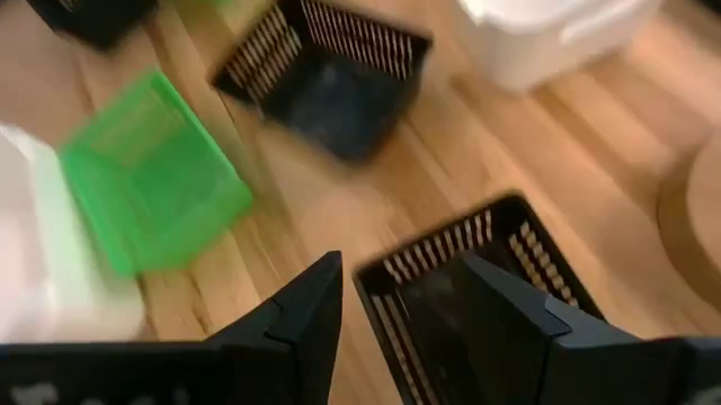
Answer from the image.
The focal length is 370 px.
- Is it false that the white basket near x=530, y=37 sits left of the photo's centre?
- yes
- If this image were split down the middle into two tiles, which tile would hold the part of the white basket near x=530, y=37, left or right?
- right
